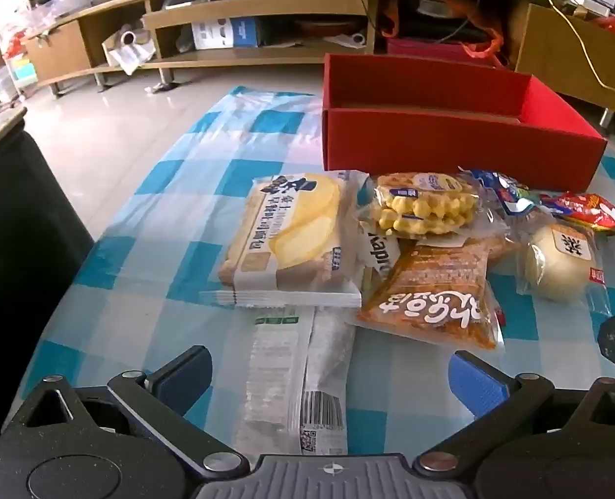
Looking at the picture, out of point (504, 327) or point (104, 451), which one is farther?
point (504, 327)

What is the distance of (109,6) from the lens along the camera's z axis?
3.005 ft

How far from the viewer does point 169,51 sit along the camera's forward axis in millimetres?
1055

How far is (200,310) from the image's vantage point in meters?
0.252

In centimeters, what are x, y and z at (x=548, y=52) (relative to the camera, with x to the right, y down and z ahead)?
(60.7, -52.4, 69.9)

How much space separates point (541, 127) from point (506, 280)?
0.145 meters

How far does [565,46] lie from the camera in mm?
660

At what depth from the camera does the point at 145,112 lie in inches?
41.97

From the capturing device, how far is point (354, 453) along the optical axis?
18.7 centimetres

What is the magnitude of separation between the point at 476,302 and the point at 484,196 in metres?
0.097

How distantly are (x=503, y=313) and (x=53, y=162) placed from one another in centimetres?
127.2

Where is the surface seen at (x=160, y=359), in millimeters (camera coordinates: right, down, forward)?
(-101, 74, 229)

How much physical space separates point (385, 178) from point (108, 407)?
24.8cm

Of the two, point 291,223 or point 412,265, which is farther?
point 291,223

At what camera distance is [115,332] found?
24.4 centimetres

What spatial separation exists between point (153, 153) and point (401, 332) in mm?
882

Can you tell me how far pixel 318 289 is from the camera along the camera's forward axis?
21.8cm

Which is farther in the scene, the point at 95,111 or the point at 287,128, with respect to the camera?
the point at 95,111

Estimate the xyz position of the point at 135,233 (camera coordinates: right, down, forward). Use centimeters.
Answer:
(-15.5, -1.5, 30.6)

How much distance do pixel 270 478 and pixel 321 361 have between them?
14.8 centimetres

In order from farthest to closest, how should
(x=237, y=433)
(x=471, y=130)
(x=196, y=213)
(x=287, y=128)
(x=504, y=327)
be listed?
1. (x=287, y=128)
2. (x=196, y=213)
3. (x=471, y=130)
4. (x=504, y=327)
5. (x=237, y=433)

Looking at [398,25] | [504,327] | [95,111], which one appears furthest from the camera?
[95,111]

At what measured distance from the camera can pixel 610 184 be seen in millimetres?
322
